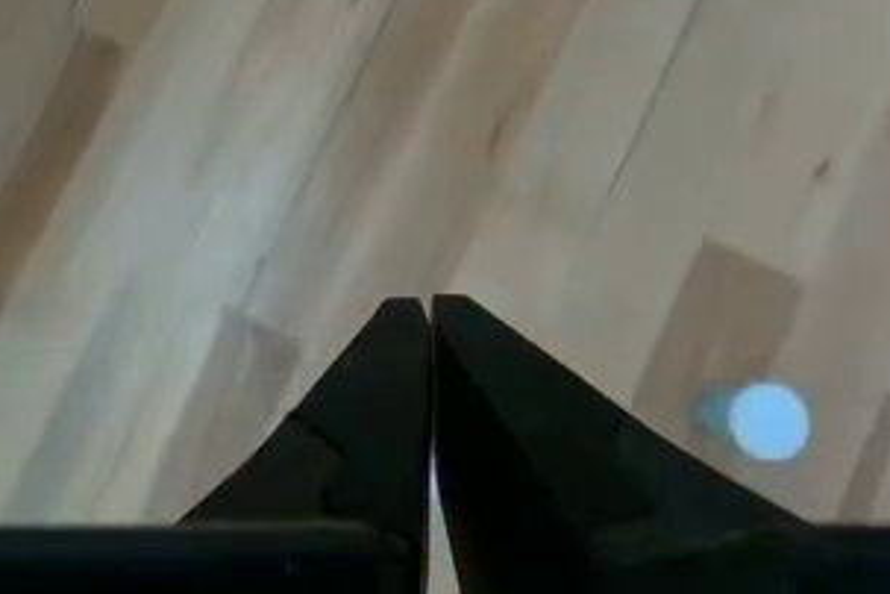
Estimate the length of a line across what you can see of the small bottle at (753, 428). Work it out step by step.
Actual size ≈ 2.6 cm
Edge pixels: (753, 383), (753, 460)
Size in pixels = 460 - 383 = 77 px
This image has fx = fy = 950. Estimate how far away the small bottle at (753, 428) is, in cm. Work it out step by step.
Depth = focal length · actual size / size in pixels = 950 · 2.6 / 77 = 32.1 cm
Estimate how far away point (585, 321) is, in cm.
40.5
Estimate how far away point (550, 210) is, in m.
0.415
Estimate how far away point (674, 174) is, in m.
0.413
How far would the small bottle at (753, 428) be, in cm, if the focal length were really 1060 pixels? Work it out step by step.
Depth = focal length · actual size / size in pixels = 1060 · 2.6 / 77 = 35.8 cm
